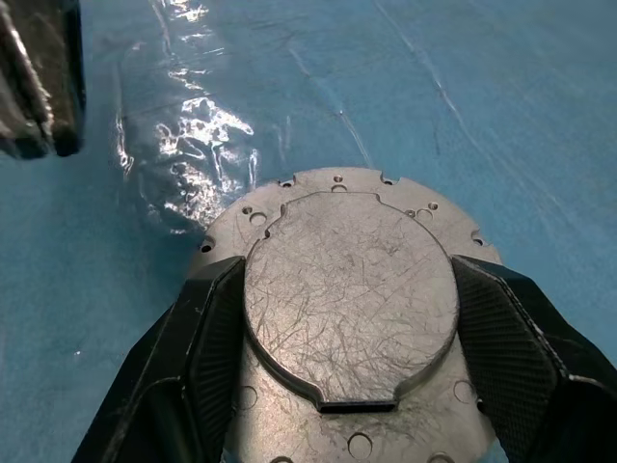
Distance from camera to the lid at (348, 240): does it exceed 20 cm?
no
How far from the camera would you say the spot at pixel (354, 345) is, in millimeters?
84 mm
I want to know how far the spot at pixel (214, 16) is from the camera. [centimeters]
24.2 cm
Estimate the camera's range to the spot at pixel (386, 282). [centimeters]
9.4 cm
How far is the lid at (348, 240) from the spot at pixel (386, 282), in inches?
0.6 in
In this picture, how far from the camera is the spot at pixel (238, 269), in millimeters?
94 mm
